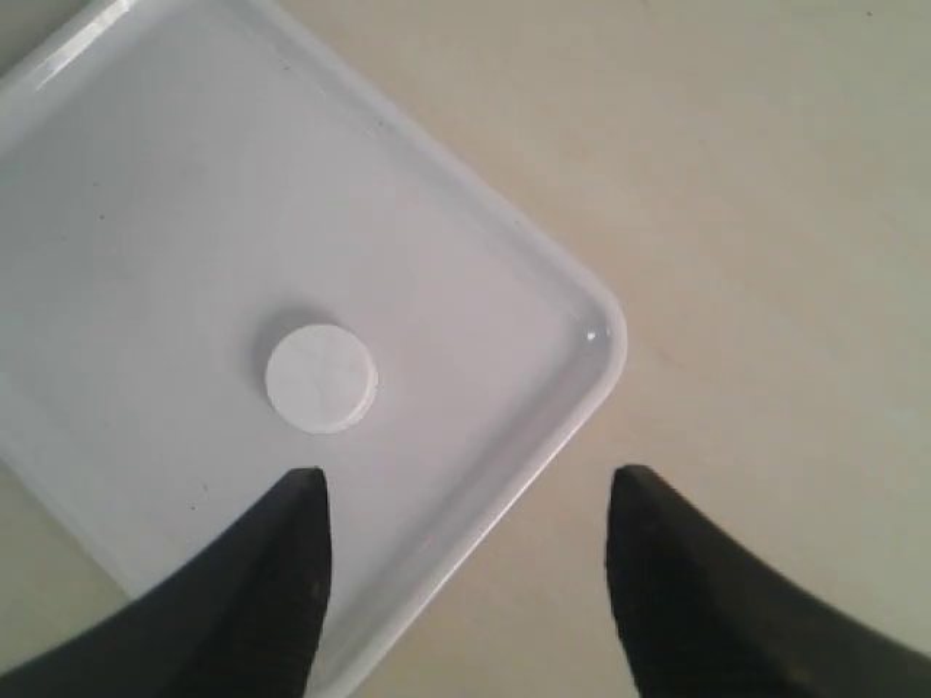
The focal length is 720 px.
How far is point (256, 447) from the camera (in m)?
0.267
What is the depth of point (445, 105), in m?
0.308
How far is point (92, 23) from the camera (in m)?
0.305
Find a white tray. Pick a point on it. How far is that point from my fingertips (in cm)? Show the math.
Where the fingertips would meet: at (472, 521), depth ≈ 12.0 cm
White tray: at (211, 192), depth ≈ 29.0 cm
Forward = object depth − fingertip depth = 29.0 − 12.0 = 17.0 cm
Right of the fingertips ≈ -10.3 cm
Down from the fingertips ≈ -8.5 cm
Total distance = √(forward² + right² + down²) = √(17.0² + (-10.3)² + (-8.5)²) = 21.6 cm
